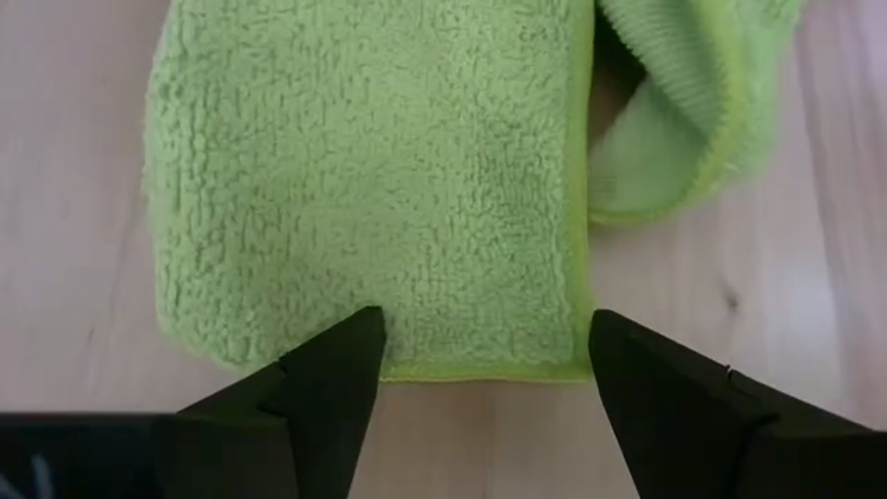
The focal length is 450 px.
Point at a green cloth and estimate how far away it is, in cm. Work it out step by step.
Location: (367, 178)
Edges: (146, 190), (710, 190)
Span in the image = 710 − 146 = 564 px
Actual span ≈ 12.5 cm
Distance from the camera = focal length × actual span / span in the image = 450 × 12.5 / 564 = 10.0 cm
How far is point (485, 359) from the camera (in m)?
0.11
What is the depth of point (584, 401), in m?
0.11
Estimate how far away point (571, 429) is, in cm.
10.9
